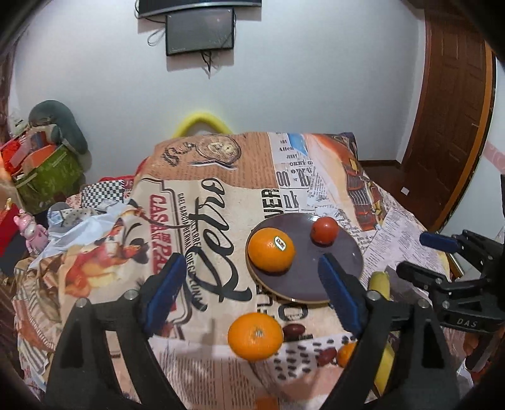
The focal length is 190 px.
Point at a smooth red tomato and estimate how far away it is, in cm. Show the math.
Position in the image: (325, 229)
Edge pixels: (318, 243), (330, 216)
Size in the image = √((330 − 318)² + (243 − 216)²) = 30 px
True size ≈ 5.0 cm
Distance from the camera = focal length × true size / size in the image = 190 × 5.0 / 30 = 31.7 cm
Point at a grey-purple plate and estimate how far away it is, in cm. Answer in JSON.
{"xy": [300, 285], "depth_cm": 25.4}
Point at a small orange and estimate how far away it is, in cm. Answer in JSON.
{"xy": [255, 336], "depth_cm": 17.0}
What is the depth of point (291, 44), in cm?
92.7
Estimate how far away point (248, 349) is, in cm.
16.2
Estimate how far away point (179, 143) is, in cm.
49.5
